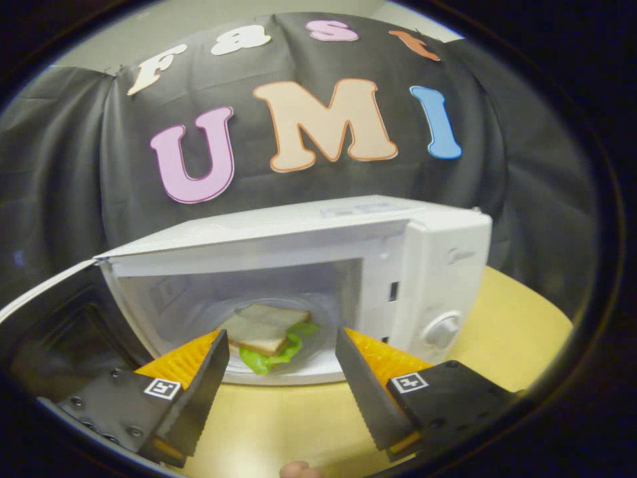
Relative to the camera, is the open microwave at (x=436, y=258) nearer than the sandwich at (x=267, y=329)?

yes

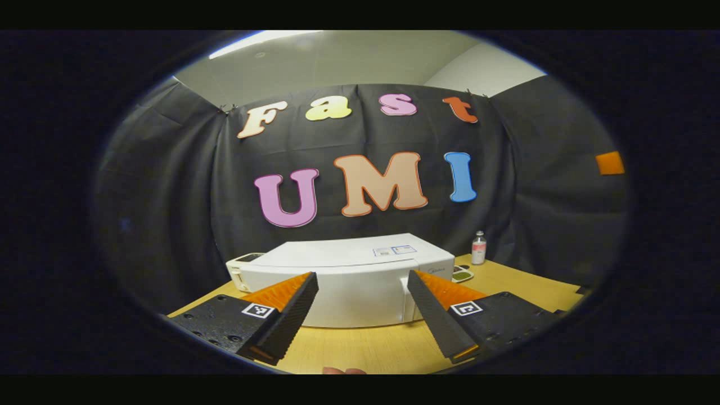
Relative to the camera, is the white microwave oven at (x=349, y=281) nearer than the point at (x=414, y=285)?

no

